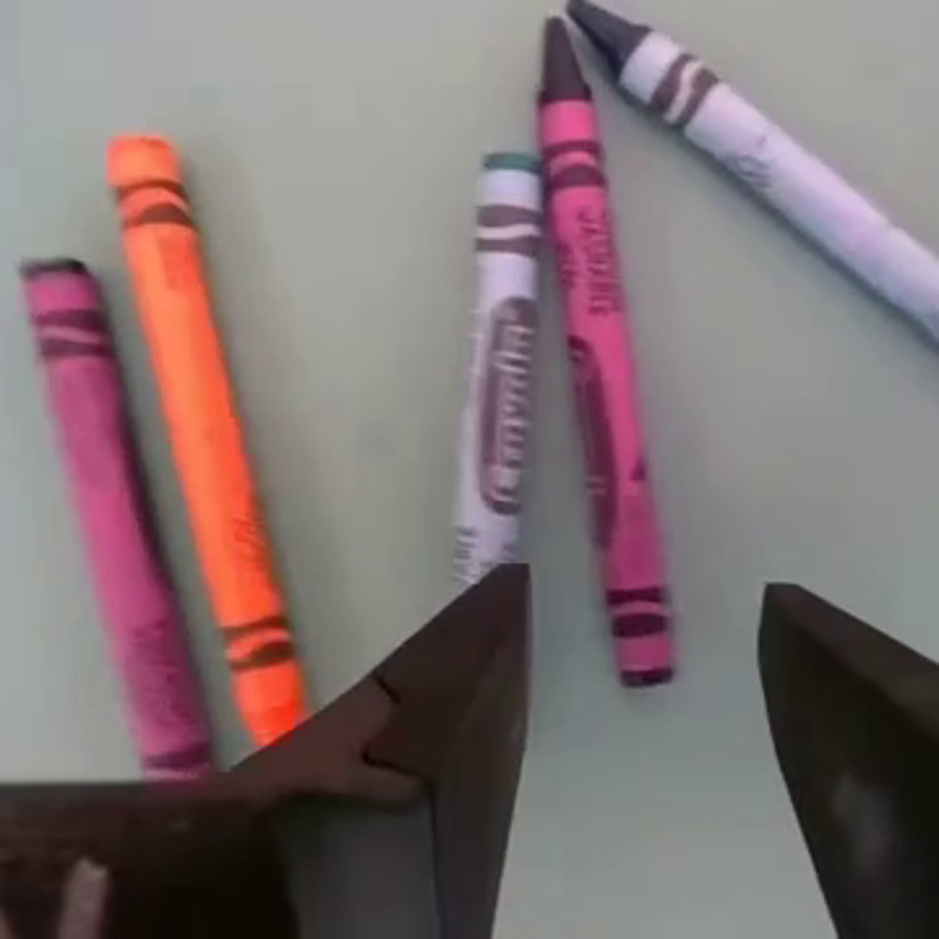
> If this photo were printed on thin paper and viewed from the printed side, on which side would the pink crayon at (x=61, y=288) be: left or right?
left
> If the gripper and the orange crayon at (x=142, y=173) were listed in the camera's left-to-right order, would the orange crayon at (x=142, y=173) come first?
yes
